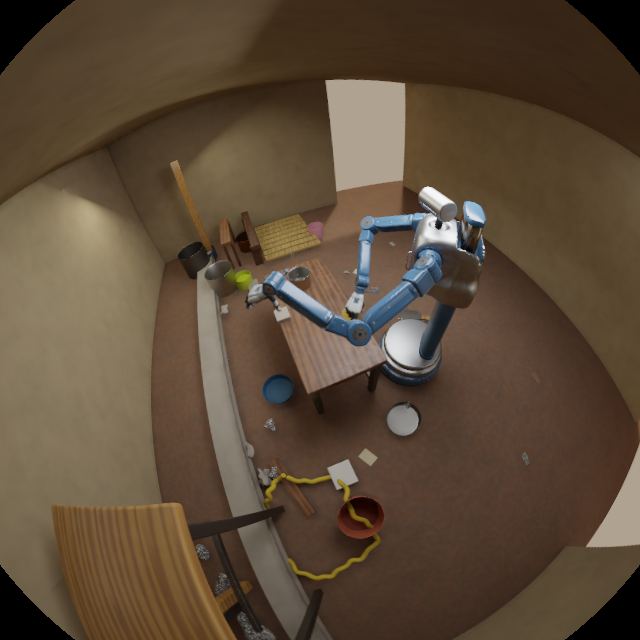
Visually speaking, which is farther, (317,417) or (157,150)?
(157,150)

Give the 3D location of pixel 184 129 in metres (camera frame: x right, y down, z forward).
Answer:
(-1.972, -2.772, 2.370)

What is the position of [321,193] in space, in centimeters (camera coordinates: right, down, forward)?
(2.8, -234.3, 408.4)

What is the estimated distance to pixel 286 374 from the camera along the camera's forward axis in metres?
2.235

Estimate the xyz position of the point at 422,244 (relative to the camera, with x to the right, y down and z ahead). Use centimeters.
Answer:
(51.3, -37.8, 110.2)

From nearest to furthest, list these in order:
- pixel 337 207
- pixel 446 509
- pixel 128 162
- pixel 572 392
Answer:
pixel 446 509 → pixel 572 392 → pixel 128 162 → pixel 337 207

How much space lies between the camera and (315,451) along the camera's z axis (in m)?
1.765

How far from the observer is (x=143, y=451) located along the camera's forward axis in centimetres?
162.4

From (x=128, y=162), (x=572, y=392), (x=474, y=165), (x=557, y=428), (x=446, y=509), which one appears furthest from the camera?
(x=474, y=165)

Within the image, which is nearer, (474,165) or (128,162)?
(128,162)

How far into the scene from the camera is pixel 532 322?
2.220 meters

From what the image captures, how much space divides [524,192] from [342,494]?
4.167 metres

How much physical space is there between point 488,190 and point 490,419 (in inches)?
131.34

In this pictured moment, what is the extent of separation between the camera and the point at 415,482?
149.8cm

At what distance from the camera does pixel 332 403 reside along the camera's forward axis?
6.609 feet

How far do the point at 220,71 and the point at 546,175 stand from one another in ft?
12.089

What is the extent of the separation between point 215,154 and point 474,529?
17.548 feet

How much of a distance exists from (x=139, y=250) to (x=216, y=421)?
2.855 m

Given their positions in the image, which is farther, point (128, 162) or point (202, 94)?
point (128, 162)

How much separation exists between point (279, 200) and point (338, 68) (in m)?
2.543

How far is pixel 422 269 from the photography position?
3.448ft

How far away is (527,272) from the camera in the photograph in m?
2.709

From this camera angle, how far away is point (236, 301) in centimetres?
292.3
